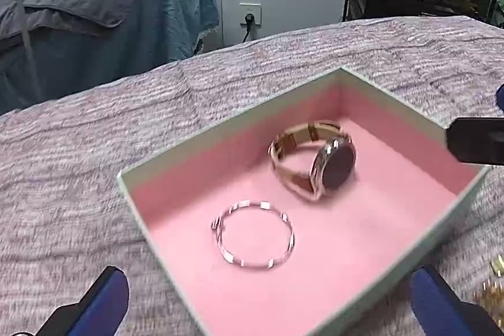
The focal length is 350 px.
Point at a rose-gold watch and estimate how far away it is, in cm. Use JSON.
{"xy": [333, 165], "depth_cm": 23.3}
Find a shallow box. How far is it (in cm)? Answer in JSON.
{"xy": [368, 235], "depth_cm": 22.6}
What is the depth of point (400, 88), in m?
0.333
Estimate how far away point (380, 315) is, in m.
0.185
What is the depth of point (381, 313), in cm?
18.5
